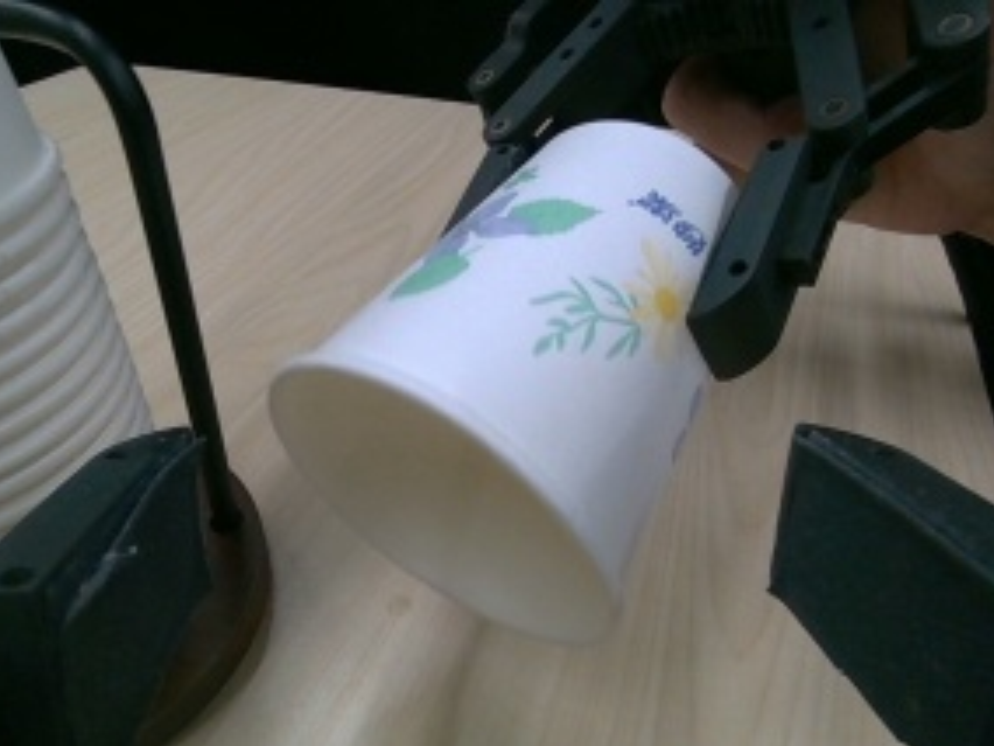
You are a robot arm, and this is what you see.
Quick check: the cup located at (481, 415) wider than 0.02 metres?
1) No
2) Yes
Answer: 2)
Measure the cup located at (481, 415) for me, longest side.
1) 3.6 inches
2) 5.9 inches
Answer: 1)
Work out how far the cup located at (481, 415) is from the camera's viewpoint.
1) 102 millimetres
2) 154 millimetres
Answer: 1)
